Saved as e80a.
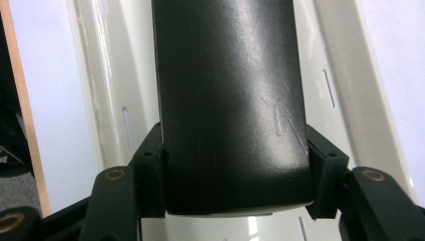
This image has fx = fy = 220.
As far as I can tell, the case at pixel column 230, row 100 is 7.8 cm from the camera.
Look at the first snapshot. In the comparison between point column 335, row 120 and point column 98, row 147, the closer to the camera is point column 98, row 147.
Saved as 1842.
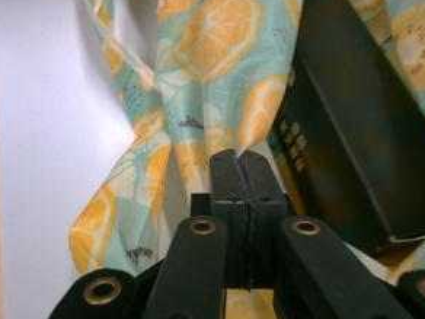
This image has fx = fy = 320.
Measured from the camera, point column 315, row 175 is 15.1 cm away.
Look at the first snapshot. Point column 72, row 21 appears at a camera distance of 17.3 cm.
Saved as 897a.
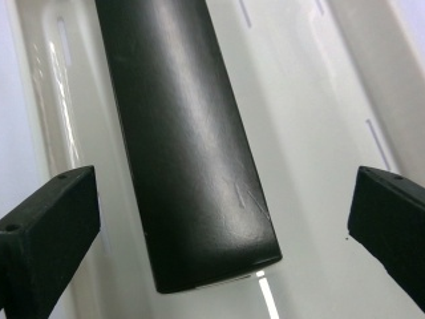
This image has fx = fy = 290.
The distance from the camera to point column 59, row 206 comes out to 7.1 cm.
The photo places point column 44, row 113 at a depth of 16.2 cm.
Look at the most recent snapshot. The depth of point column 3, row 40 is 17.3 cm.
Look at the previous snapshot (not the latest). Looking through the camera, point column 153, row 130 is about 16.7 cm away.
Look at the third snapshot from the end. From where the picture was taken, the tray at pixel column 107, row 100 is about 16.8 cm away.
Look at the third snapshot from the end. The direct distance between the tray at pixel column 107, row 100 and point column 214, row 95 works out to 12.2 cm.
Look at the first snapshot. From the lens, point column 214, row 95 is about 7.8 cm away.
